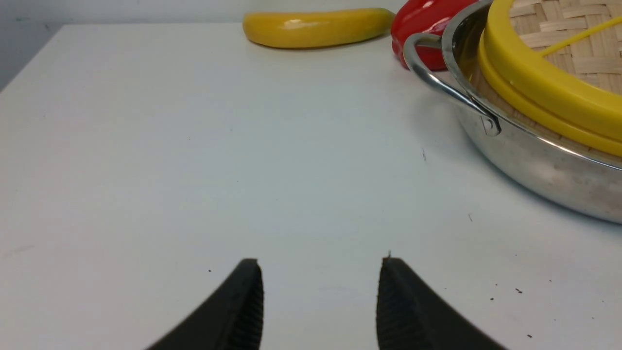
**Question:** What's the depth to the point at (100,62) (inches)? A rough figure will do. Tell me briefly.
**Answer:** The point at (100,62) lies at roughly 18 inches from the camera.

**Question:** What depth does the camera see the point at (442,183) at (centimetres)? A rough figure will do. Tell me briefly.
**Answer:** The point at (442,183) lies at roughly 33 centimetres from the camera.

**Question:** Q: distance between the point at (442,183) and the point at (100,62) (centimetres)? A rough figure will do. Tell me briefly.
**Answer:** The distance of the point at (442,183) from the point at (100,62) is about 36 centimetres.

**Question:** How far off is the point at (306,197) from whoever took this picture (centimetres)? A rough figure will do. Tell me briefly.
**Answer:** Relative to the camera, the point at (306,197) sits at a depth of 32 centimetres.

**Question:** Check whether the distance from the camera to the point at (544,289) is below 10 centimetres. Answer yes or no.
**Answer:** No

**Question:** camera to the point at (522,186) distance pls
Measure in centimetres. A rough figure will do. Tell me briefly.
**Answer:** The point at (522,186) lies at roughly 33 centimetres from the camera.

